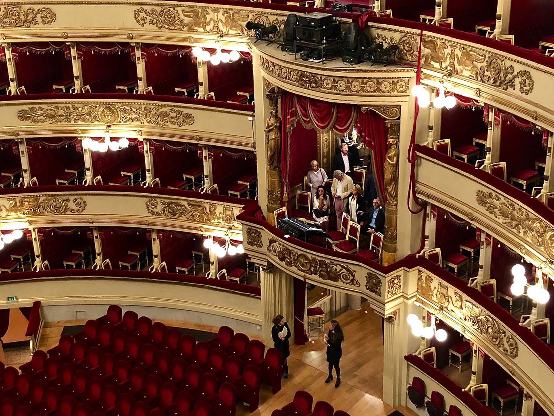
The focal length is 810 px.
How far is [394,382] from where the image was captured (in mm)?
19570

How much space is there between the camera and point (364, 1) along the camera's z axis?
20103 millimetres

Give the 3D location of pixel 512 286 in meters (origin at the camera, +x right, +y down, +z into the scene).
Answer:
(4.30, 1.43, 14.65)

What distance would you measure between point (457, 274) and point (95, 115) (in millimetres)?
10806

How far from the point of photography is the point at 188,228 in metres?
22.9

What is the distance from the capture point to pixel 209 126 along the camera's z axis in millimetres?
21824

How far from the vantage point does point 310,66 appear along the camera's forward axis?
17677 mm

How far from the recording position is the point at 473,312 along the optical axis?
16827 mm

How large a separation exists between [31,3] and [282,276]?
32.6 feet

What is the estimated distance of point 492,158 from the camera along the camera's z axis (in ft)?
53.1

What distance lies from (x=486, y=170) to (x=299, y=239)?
5.10m

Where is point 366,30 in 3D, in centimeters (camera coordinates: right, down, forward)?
(202, -399, 1801)

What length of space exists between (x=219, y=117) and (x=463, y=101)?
282 inches

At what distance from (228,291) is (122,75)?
24.3 feet

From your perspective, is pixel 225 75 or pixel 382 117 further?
pixel 225 75

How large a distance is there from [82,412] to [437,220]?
9183 millimetres

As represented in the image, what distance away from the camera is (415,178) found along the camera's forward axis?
58.2ft

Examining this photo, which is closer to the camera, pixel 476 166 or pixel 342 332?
pixel 476 166

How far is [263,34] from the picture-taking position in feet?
63.9

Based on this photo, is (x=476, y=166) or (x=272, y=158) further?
(x=272, y=158)

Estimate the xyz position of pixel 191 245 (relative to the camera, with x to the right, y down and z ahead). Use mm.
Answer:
(-2582, 1114, 24642)
